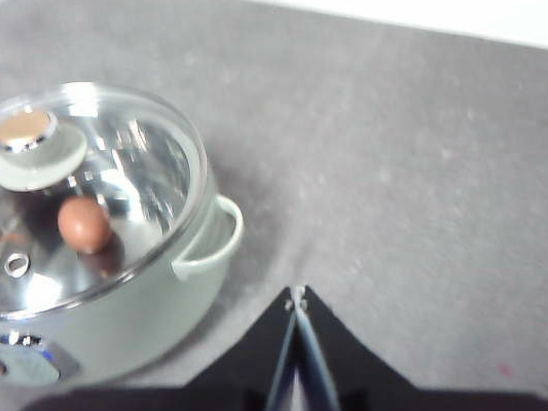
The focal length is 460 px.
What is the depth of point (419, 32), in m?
0.745
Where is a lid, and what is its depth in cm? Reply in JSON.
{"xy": [114, 148], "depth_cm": 45.0}
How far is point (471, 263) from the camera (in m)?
0.472
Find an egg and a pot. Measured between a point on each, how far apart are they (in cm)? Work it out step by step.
Egg: at (84, 226), depth ~ 40.7 cm
Pot: at (57, 312), depth ~ 30.6 cm
Gap in the image plane ~ 6.0 cm
Depth gap = 40.7 - 30.6 = 10.1 cm
Straight-line distance = sqrt(gap in the image plane**2 + depth gap**2) = sqrt(6.0**2 + 10.1**2) = 11.7 cm
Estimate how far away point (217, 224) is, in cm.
37.7
